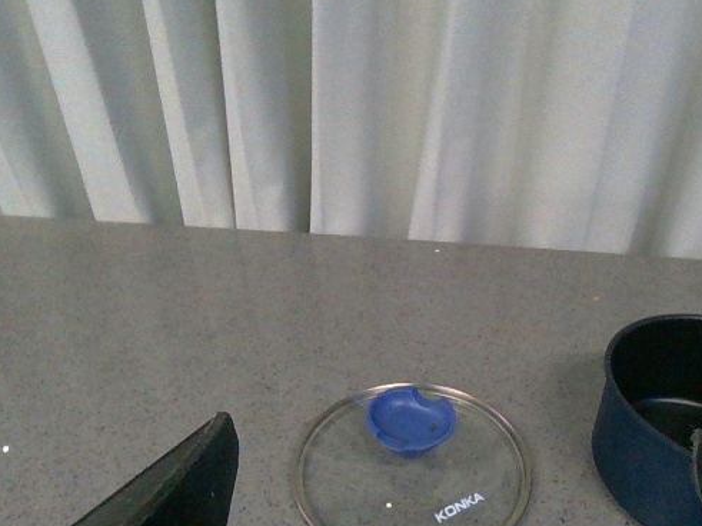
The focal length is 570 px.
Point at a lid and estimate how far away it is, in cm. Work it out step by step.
Position in the image: (413, 479)
Edges: (296, 477), (531, 477)
Size in pixels = 531 - 296 = 235 px
True size ~ 16.5 cm
Depth = focal length * true size / size in pixels = 570 * 16.5 / 235 = 40.0 cm
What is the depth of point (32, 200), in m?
0.757
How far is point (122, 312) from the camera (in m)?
0.586
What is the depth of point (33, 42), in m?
0.668
